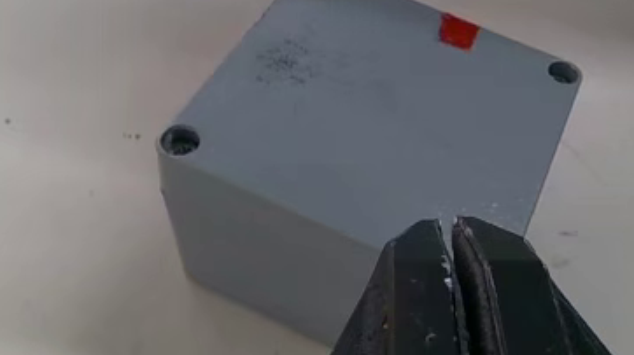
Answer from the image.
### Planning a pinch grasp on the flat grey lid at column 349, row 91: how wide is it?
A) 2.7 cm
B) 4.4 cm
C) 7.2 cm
C

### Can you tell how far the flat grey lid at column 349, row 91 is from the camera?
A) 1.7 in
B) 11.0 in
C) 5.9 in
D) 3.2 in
C

